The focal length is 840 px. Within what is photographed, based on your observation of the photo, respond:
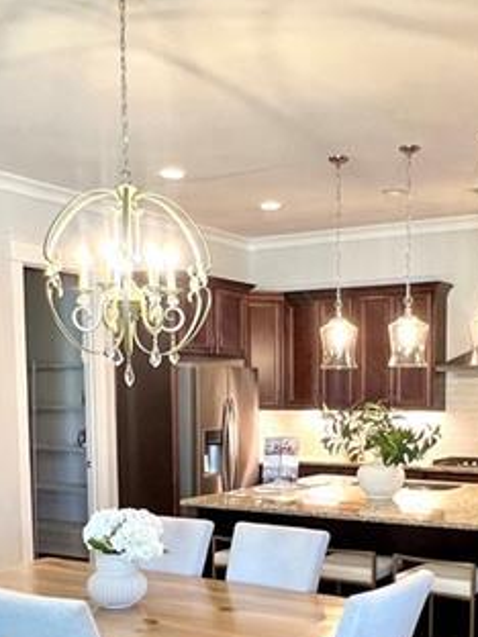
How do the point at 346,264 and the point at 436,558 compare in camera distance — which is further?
the point at 346,264

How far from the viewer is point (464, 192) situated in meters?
6.36

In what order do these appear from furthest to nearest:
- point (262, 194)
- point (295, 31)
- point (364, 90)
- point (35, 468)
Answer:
point (35, 468) > point (262, 194) > point (364, 90) > point (295, 31)

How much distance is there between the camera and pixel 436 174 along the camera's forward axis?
19.1ft

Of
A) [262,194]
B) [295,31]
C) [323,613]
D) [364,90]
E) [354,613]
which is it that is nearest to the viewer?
[354,613]

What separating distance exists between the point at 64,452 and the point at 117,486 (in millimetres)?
1172

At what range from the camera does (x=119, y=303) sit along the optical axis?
3.13m

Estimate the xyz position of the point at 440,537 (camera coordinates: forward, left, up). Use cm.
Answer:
(426, -106, -116)

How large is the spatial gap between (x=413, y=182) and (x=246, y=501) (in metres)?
2.73

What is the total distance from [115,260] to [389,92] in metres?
1.86

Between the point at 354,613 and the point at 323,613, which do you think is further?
the point at 323,613

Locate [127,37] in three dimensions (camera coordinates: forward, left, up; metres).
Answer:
(3.72, 0.43, 1.10)

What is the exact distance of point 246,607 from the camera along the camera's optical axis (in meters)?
2.81

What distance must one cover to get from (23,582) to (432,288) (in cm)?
484

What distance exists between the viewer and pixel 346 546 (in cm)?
463

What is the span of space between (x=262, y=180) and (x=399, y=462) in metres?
2.47

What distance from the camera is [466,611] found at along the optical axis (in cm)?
422

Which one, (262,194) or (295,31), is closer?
(295,31)

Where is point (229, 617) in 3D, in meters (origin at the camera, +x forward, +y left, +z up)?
(2.68, 0.03, -0.99)

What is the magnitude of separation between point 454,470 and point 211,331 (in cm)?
230

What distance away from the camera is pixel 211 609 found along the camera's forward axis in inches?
110

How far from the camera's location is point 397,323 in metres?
4.73

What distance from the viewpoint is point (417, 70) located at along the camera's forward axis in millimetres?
3967
